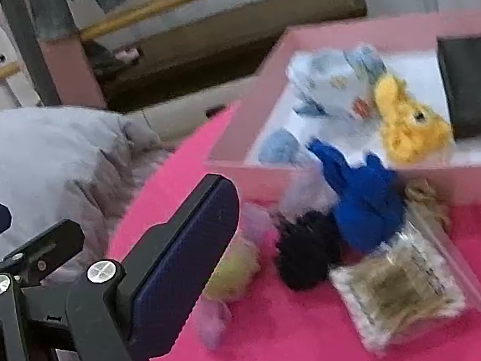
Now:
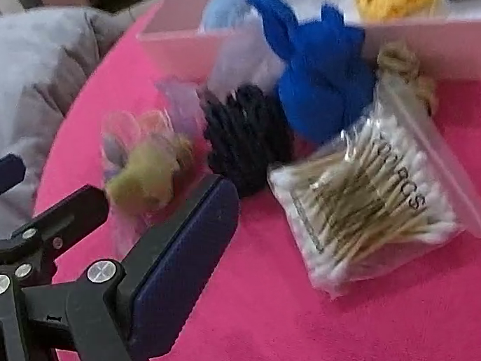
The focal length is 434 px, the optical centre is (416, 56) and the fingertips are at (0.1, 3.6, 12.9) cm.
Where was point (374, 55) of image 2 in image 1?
[403, 188]
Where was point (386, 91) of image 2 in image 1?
[413, 214]
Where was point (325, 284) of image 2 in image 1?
[375, 347]
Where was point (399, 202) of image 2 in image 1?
[427, 290]
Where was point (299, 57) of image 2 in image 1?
[352, 192]
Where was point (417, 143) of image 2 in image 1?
[437, 250]
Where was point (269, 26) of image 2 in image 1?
[327, 168]
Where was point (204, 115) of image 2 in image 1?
[278, 231]
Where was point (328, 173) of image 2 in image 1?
[376, 271]
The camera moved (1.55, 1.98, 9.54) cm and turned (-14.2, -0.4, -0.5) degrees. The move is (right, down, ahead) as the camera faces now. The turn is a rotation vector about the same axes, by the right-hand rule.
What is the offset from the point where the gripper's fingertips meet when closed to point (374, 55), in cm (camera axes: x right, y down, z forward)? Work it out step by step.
In image 1: (403, 188)
Lens distortion: small
Without the rotation = (403, 188) rotated by (14.2, 0.4, 0.5) degrees = (406, 76)
Disparity in x = 406 - 374 = 32 px
Pixels from centre = 406 - 416 = -10 px
Depth = (focal length * move right - pixels from centre * move ahead) / disparity = (434 * 1.55 - (-10) * 9.54) / 32 = (672.7 - (-95.4)) / 32 = 768.1 / 32 = 24.0 cm
Right of the camera = (x - centre x) * depth / focal length = (374 - 416) * 24.0 / 434 = -2.3 cm
Down from the camera = (y - centre y) * depth / focal length = (55 - 56) * 24.0 / 434 = -0.1 cm
Offset = (right, down, depth) - fingertips = (-2.3, -0.1, 24.0) - (0.1, 3.6, 12.9) = (-2.4, -3.7, 11.1) cm
Would closing now pinch that exact spot? no
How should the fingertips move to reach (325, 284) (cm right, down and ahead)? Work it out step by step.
In image 1: (375, 347)
Lens distortion: too large to triangulate
Depth ≈ 17.7 cm
Right of the camera ≈ -4.2 cm
Down from the camera ≈ 10.5 cm
Offset = (right, down, depth) - fingertips = (-4.2, 10.5, 17.7) - (0.1, 3.6, 12.9) = (-4.3, 6.9, 4.8) cm
Would closing now pinch that exact spot? no
